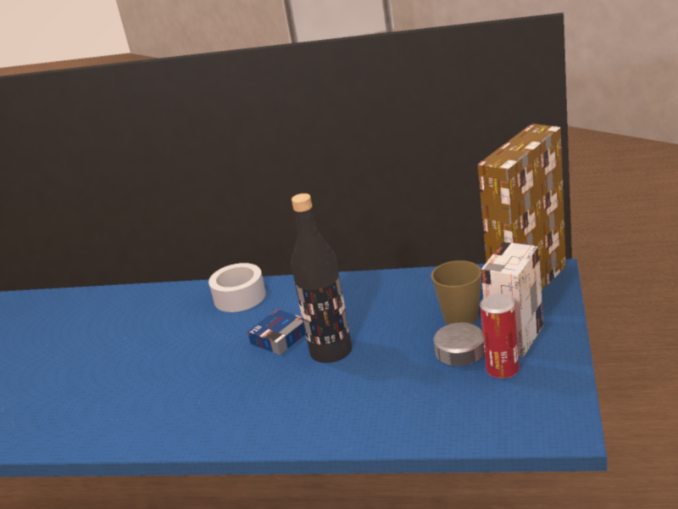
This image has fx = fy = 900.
<question>With the gripper opened to 0.5 feet, will the bottle fit between the fingers?</question>
<answer>yep</answer>
<question>Is the roll of tape more than 0.52 feet in width?</question>
<answer>nope</answer>
<question>the depth at the box at column 526, row 197 (feet)? No need to be exact.</question>
<answer>5</answer>
